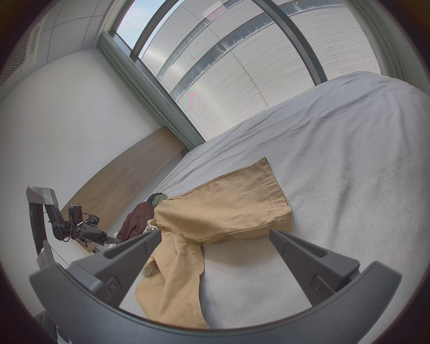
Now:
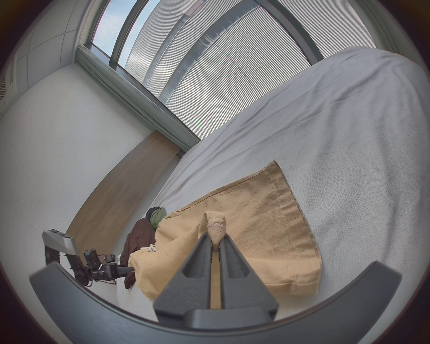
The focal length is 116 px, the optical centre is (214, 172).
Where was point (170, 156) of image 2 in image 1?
[175, 152]
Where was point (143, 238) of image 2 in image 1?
[143, 218]
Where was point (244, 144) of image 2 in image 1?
[245, 146]
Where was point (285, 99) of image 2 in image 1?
[284, 114]
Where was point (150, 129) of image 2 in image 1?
[159, 124]
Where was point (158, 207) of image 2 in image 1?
[161, 193]
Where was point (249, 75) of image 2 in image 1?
[258, 88]
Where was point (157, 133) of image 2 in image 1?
[165, 129]
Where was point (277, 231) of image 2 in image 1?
[260, 199]
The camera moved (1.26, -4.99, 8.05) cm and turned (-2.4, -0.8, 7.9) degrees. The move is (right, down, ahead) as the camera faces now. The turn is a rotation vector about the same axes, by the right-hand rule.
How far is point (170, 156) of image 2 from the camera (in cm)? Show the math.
Same point in image 1: (175, 152)
Lens distortion: small
Corrected for the turn = (175, 152) rotated by (2.4, 0.8, -7.9) degrees = (174, 153)
Disparity in x = 174 − 170 = 4 px, too small to triangulate
Depth by eye ≈ 127.8 cm
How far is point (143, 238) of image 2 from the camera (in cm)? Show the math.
Same point in image 1: (143, 218)
Lens distortion: too large to triangulate
Depth by eye ≈ 43.4 cm
